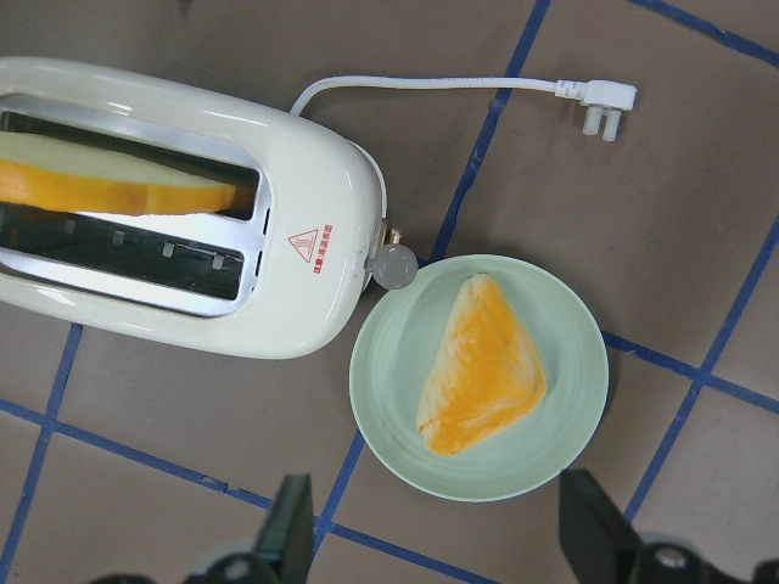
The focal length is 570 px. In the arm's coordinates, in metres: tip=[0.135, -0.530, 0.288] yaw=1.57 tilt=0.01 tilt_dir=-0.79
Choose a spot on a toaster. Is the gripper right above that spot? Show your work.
Toaster: at (263, 280)
Where the gripper would land: (410, 322)
Offset right in the picture ≈ -0.077 m
Offset up in the picture ≈ 0.050 m
Picture right, in the arm's axes = (cos(yaw), sin(yaw)) = (cos(1.57), sin(1.57)) = (0.001, 1.000)
Picture up, in the arm's axes = (-sin(yaw), cos(yaw)) = (-1.000, 0.001)
Move = offset right × picture right + offset up × picture up = -0.077 × (0.001, 1.000) + 0.050 × (-1.000, 0.001) = (-0.050, -0.077) m
Target = tip + move = (0.135, -0.530) + (-0.050, -0.077) = (0.085, -0.607) m
Length of the move = √((-0.050)² + (-0.077)²) = 0.092 m
Lined up (within 0.02 m)? 0.092 ≥ 0.02, so no
